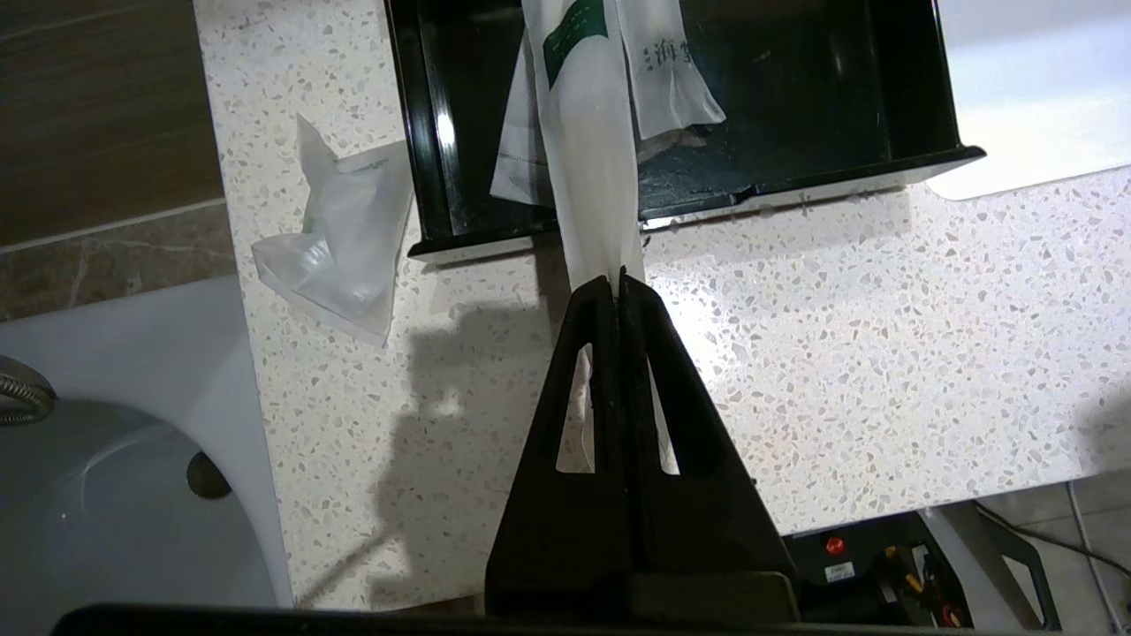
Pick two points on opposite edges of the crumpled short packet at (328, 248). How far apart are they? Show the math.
Actual size ≈ 7.2 cm
Opposite edges: (313, 317), (350, 155)
Size in pixels = √((350 − 313)² + (317 − 155)²) = 166 px
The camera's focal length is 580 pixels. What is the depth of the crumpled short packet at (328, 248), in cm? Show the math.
Depth = focal length × actual size ÷ size in pixels = 580 × 7.2 ÷ 166 = 25.2 cm
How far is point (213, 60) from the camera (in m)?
0.271
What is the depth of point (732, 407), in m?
0.255
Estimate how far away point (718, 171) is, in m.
0.250
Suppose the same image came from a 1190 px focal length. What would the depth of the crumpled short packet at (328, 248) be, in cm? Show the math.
Depth = focal length × actual size ÷ size in pixels = 1190 × 7.2 ÷ 166 = 51.6 cm
